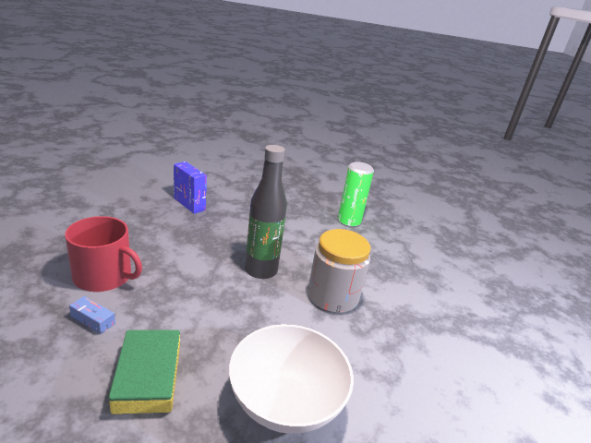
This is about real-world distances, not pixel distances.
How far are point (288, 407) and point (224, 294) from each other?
0.752 ft

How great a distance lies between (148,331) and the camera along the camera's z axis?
591mm

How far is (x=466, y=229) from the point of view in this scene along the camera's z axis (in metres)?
1.021

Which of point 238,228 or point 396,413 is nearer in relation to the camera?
point 396,413

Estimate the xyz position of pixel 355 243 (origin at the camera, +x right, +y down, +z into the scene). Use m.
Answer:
(0.094, 0.034, 0.695)

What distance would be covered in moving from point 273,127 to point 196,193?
0.614 m

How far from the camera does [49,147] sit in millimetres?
1100

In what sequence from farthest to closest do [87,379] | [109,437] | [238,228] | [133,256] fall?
[238,228] → [133,256] → [87,379] → [109,437]

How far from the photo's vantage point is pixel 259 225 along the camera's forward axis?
713 mm

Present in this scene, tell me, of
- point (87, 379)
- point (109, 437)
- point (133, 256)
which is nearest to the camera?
point (109, 437)

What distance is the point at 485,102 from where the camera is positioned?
7.084 feet

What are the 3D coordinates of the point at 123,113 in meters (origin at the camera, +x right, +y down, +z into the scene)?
(-0.536, -0.335, 1.369)

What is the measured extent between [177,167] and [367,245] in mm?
445

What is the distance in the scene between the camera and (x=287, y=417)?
53.8 cm

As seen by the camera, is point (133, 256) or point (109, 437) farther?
point (133, 256)

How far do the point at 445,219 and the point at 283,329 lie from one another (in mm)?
605

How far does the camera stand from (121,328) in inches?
24.81

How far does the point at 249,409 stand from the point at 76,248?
35.8 centimetres

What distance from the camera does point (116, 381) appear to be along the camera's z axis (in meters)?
0.520

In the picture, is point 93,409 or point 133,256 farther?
point 133,256

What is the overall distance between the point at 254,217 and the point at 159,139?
0.647 m

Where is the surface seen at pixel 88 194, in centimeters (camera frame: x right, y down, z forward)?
(-43.9, -5.8, 93.2)

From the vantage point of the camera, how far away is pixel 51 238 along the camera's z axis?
0.786 metres
